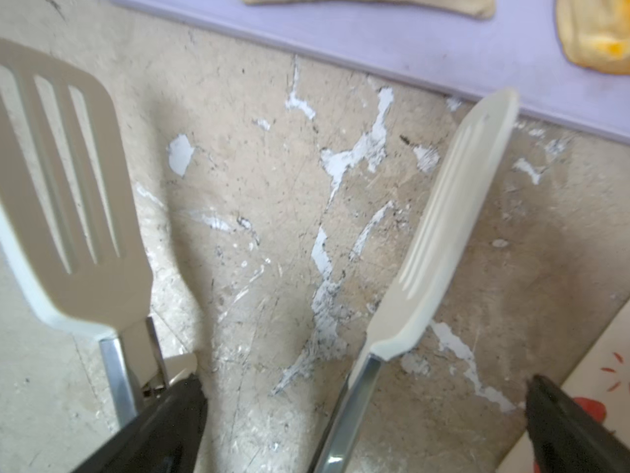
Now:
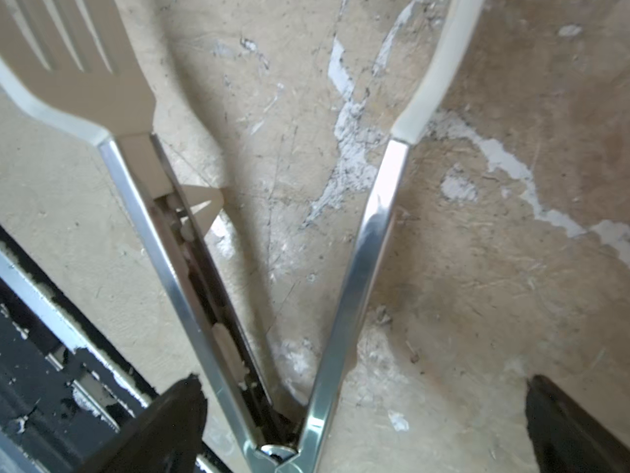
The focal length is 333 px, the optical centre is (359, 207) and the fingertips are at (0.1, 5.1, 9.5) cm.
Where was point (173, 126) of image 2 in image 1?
[159, 287]
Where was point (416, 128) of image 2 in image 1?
[393, 354]
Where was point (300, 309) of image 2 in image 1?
out of view
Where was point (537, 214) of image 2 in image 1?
[477, 390]
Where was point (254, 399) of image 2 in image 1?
out of view
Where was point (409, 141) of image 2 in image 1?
[384, 359]
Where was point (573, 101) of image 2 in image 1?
[503, 297]
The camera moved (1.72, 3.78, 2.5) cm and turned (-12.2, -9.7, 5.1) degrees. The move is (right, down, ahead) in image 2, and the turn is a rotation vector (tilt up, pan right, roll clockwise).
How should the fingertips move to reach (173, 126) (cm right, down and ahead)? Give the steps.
Same point in image 1: (159, 287)
Lens distortion: small, but non-square pixels can throw off triangulation
Depth by eye ≈ 13.9 cm
Right of the camera ≈ -7.8 cm
Down from the camera ≈ -3.2 cm
Offset = (right, down, depth) − fingertips = (-7.8, -3.2, 13.9) − (0.1, 5.1, 9.5) = (-7.9, -8.3, 4.4) cm
Is that point where the fingertips would close? no
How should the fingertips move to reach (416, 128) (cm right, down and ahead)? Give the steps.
Same point in image 1: (393, 354)
Lens distortion: small, but non-square pixels can throw off triangulation
Depth by eye ≈ 8.5 cm
Right of the camera = (x − centre x) × depth / focal length = (416 − 359) × 8.5 / 333 = 1.5 cm
Down from the camera = (y − centre y) × depth / focal length = (128 − 207) × 8.5 / 333 = -2.0 cm
Offset = (right, down, depth) − fingertips = (1.5, -2.0, 8.5) − (0.1, 5.1, 9.5) = (1.4, -7.1, -1.0) cm
Is that point where the fingertips would close? no
